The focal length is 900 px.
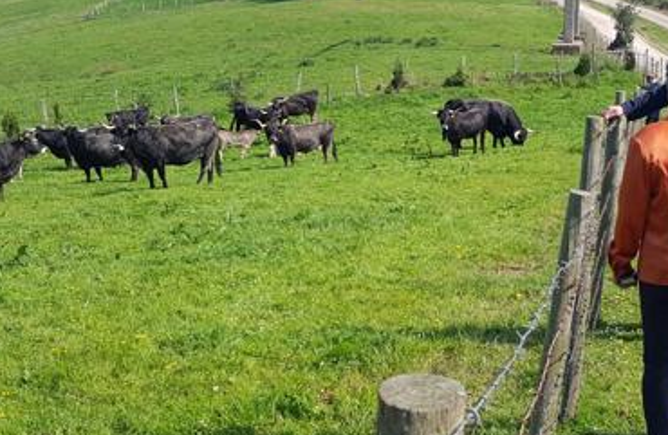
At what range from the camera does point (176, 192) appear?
21.4 metres

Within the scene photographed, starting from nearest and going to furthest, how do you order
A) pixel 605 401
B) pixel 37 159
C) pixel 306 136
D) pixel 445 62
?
1. pixel 605 401
2. pixel 306 136
3. pixel 37 159
4. pixel 445 62

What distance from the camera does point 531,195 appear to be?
684 inches

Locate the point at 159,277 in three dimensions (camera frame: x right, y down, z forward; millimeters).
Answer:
(-2461, 842, 12583)

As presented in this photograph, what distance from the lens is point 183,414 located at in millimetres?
7948

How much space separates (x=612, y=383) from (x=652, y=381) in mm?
2009

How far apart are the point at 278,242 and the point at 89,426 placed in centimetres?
672

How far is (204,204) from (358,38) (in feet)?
129

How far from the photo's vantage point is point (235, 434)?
760 centimetres

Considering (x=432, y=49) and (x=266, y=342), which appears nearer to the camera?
(x=266, y=342)

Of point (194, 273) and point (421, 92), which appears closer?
point (194, 273)

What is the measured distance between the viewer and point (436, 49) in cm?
4997

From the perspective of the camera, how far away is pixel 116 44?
63.7 meters

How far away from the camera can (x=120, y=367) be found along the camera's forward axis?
30.0 feet

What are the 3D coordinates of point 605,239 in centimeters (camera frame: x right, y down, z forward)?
(259, 20, 881)

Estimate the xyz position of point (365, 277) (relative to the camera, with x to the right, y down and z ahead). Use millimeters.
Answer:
(415, 791, 12092)

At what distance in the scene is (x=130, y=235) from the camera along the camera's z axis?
15.8 m

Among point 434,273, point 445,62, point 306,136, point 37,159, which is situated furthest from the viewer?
point 445,62

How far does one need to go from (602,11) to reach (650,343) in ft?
259

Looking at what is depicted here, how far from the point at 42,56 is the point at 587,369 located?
59815mm

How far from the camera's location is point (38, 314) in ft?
36.4

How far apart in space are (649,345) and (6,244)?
39.5 ft
